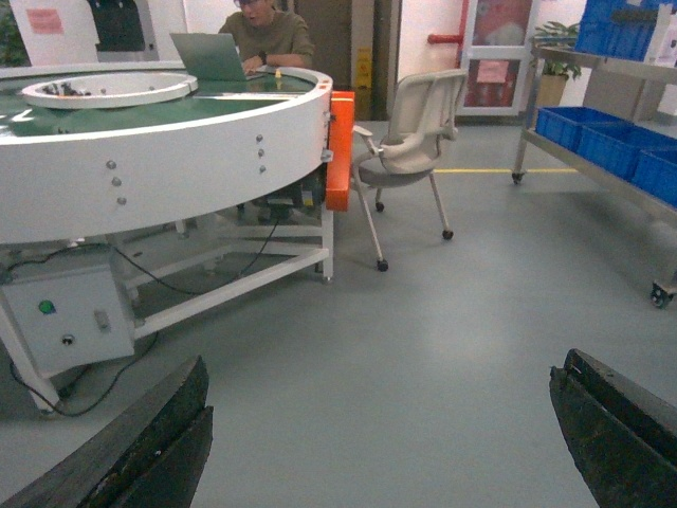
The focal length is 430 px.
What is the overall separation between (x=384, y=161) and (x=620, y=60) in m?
1.232

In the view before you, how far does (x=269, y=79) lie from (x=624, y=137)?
1.982 meters

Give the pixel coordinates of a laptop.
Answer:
[206, 55]

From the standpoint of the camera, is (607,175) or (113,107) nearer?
(113,107)

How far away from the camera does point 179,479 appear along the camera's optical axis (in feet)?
0.275

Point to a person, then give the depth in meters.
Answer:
(270, 32), 2.238 meters

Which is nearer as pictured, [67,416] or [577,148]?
[67,416]

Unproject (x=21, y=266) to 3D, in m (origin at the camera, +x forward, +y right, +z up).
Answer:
(1.148, -0.877, -0.002)

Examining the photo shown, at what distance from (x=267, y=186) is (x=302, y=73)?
99.9 centimetres

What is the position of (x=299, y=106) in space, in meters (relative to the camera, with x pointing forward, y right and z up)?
(1.304, -0.146, 0.486)

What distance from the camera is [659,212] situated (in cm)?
178.7

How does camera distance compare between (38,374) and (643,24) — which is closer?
(38,374)

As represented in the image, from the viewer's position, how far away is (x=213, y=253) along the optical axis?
6.188 feet

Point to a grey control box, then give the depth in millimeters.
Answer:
(69, 323), 1188 millimeters

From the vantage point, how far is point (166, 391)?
0.281ft

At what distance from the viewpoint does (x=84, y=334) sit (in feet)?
4.008

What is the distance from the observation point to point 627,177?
6.672 feet

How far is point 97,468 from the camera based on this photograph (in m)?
0.067

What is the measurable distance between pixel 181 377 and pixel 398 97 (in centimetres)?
175.1

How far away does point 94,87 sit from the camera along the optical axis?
1817 mm
